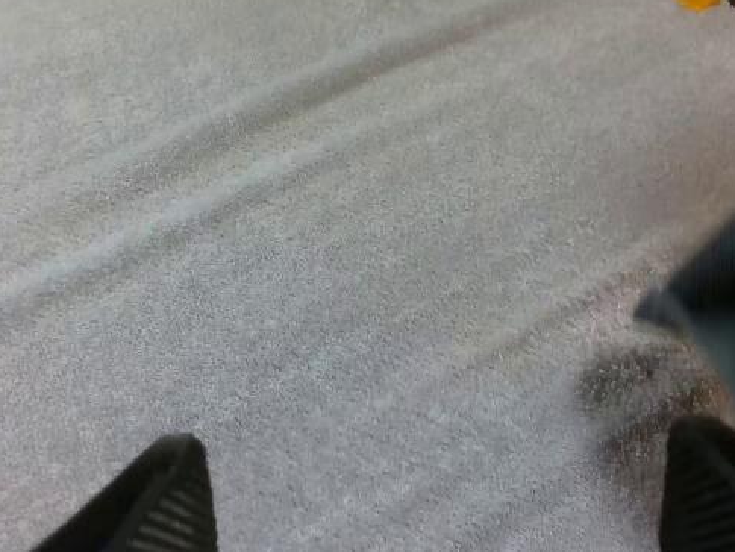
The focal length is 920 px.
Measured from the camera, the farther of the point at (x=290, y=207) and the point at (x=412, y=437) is the point at (x=290, y=207).
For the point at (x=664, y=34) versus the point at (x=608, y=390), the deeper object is the point at (x=664, y=34).
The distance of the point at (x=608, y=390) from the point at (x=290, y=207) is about 19.9 centimetres.
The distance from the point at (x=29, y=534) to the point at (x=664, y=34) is 53.5 centimetres.
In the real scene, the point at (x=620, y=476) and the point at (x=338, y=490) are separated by 13.1 centimetres, point to point.
